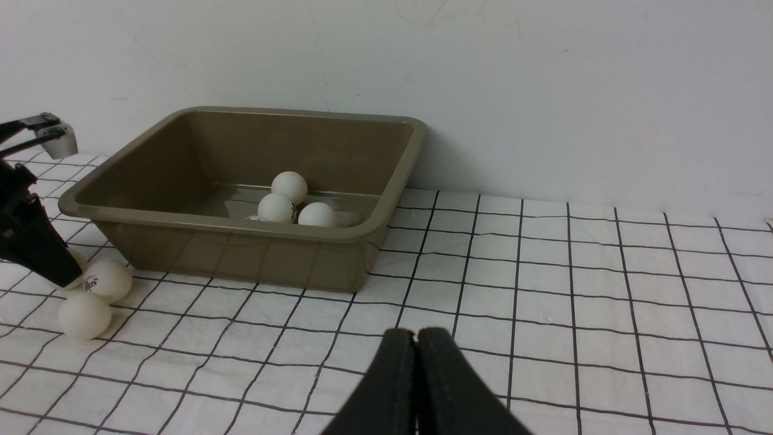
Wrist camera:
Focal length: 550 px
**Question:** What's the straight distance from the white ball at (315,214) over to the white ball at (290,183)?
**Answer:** roughly 75 mm

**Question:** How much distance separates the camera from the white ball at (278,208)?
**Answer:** Close to 570 mm.

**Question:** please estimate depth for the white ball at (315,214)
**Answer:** Its depth is about 561 mm.

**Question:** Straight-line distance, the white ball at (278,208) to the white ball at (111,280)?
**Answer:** Around 167 mm.

